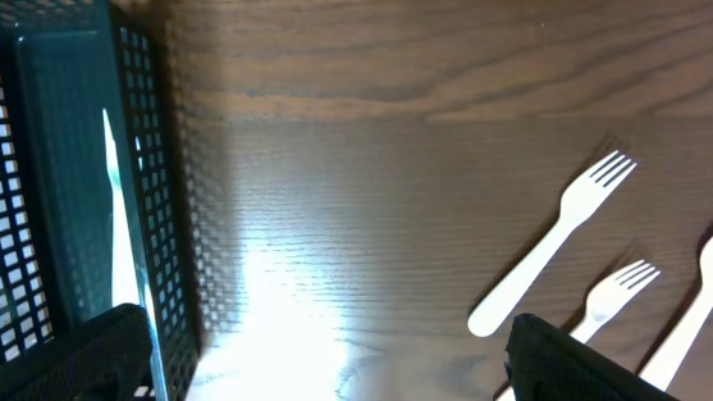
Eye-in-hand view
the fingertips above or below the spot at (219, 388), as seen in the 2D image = above
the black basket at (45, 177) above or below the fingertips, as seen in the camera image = above
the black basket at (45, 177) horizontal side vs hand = left
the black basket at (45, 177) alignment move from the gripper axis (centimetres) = left: 20.7, then down: 4.7
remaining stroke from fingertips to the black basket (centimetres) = 20.6
